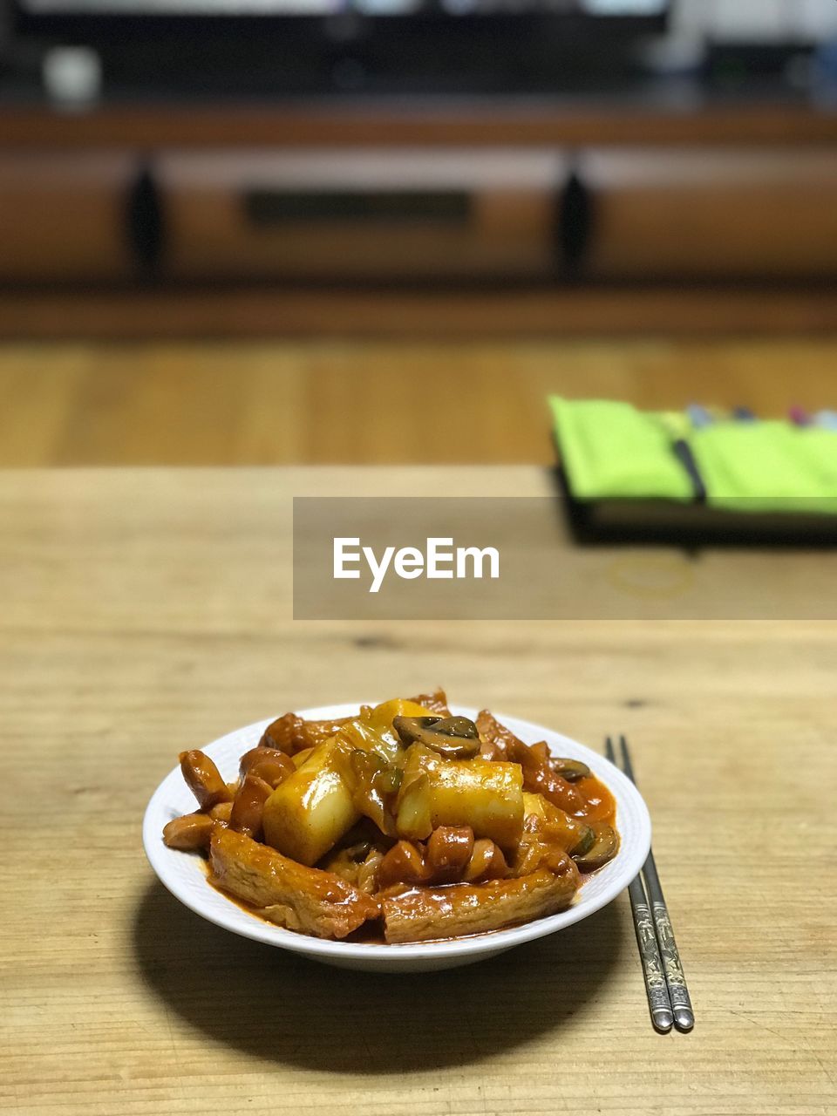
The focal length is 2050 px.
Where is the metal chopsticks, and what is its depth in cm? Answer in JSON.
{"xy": [656, 936], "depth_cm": 81.4}
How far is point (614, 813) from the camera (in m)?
0.83
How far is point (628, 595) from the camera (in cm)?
116.2
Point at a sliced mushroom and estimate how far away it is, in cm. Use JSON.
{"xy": [441, 734], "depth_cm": 78.5}
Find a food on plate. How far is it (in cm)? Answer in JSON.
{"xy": [398, 825], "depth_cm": 76.5}
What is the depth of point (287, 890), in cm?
75.7
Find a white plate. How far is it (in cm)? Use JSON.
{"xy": [389, 956], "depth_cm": 73.3}
